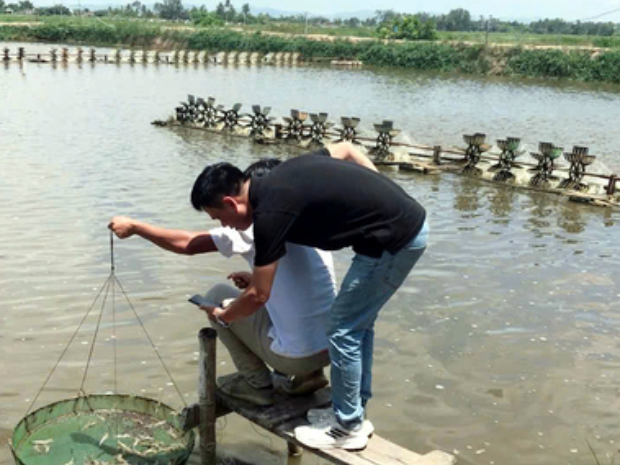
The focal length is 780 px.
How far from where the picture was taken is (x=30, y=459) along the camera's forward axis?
15.6 ft

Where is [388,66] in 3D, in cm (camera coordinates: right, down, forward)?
(599, -1269, 5988)

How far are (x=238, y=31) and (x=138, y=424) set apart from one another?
239 ft

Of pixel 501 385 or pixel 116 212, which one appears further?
pixel 116 212

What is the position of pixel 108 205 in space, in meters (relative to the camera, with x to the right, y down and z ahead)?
(-3.19, -0.43, 12.27)

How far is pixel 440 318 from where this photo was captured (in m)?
8.21

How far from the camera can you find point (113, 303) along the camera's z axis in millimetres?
8150

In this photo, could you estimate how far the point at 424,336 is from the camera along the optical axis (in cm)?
768

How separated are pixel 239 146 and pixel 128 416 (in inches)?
601

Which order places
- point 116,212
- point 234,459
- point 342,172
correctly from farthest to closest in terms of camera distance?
point 116,212, point 234,459, point 342,172

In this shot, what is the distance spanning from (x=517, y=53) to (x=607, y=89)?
10288mm

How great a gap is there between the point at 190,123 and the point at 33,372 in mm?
16903

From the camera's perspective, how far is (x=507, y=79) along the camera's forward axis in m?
50.5

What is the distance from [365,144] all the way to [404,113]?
1087 cm

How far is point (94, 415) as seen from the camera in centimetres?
534

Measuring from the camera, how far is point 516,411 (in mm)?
6268

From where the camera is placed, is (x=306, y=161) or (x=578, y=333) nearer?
(x=306, y=161)

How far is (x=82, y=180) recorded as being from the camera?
1404cm

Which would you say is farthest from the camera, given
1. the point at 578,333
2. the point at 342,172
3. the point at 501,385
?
the point at 578,333

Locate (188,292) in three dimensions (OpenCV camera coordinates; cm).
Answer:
(-135, 66, 859)

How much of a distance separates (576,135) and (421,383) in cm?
2108

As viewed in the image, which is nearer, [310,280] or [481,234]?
[310,280]

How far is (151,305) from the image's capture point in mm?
8149
